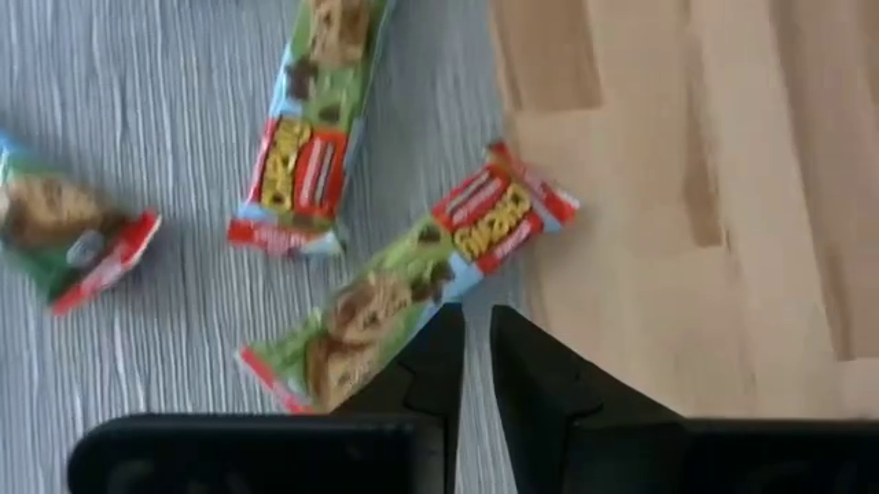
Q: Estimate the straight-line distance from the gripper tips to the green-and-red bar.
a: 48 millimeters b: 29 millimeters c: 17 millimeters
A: a: 48 millimeters
